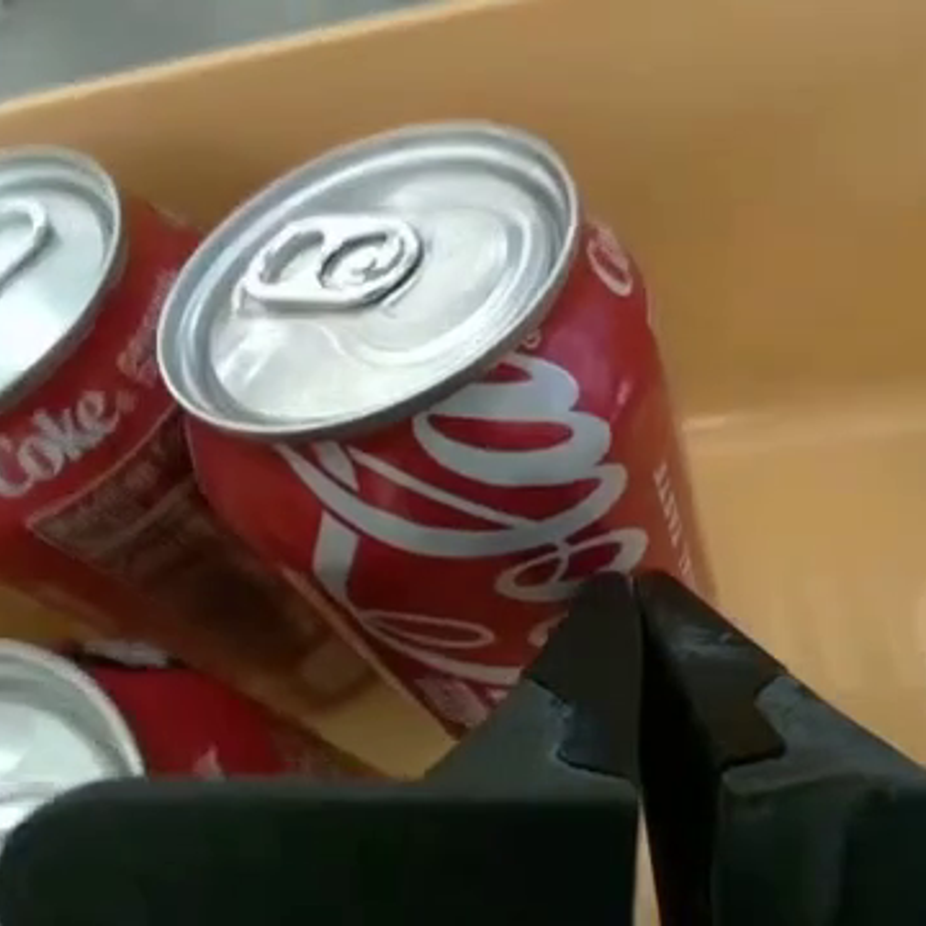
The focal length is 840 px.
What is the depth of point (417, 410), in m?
0.086
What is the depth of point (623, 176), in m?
0.148
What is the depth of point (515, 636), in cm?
10.9
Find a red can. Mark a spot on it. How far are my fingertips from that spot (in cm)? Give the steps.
Where the fingertips would meet: at (620, 608), depth ≈ 10.9 cm
Red can: at (415, 371), depth ≈ 8.6 cm
Ahead = object depth - fingertip depth = 8.6 - 10.9 = -2.3 cm
Right of the fingertips ≈ -2.3 cm
Down from the fingertips ≈ -2.8 cm
Distance = √(ahead² + right² + down²) = √((-2.3)² + (-2.3)² + (-2.8)²) = 4.3 cm
